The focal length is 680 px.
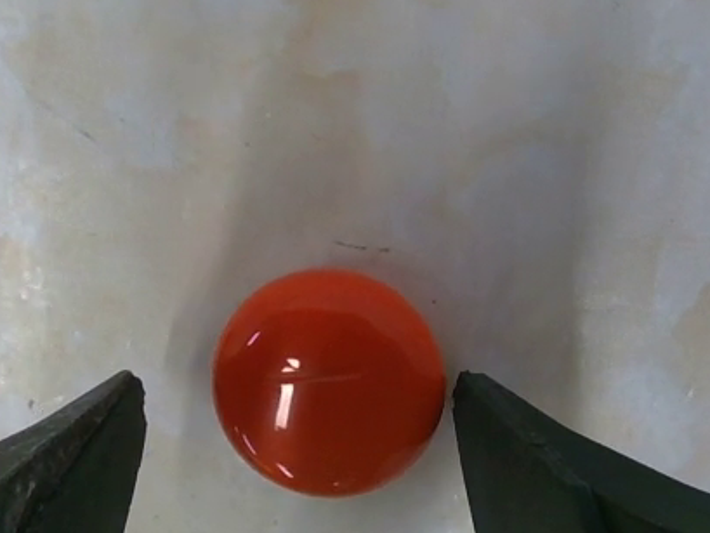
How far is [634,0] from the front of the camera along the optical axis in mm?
135

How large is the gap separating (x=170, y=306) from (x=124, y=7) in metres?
0.067

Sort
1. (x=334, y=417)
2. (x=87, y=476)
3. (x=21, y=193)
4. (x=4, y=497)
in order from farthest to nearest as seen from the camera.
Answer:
(x=21, y=193)
(x=334, y=417)
(x=87, y=476)
(x=4, y=497)

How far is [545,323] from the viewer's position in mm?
148

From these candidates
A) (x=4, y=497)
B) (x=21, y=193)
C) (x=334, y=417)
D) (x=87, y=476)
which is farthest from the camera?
(x=21, y=193)

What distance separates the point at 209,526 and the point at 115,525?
0.158 ft

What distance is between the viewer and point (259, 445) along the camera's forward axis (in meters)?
0.139

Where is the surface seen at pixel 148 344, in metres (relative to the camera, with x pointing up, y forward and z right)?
(-0.019, 0.159, -0.049)

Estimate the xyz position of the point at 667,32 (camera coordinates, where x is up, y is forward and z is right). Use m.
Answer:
(0.045, 0.136, 0.060)

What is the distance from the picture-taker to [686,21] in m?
0.135

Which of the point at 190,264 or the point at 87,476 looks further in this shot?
the point at 190,264

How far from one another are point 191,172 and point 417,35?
0.056 metres

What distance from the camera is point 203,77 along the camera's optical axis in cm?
14.7

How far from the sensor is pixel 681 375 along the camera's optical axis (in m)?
0.147

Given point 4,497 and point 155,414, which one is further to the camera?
point 155,414

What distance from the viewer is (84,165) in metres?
0.153

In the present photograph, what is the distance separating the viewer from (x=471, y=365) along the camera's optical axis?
0.498 ft

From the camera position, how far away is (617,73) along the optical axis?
13.8 cm

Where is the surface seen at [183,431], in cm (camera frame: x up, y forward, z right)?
(-4.0, 16.2, -4.2)

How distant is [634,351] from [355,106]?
0.259 feet

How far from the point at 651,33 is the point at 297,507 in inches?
5.07

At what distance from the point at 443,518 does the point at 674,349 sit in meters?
0.064

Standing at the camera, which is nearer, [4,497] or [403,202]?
[4,497]
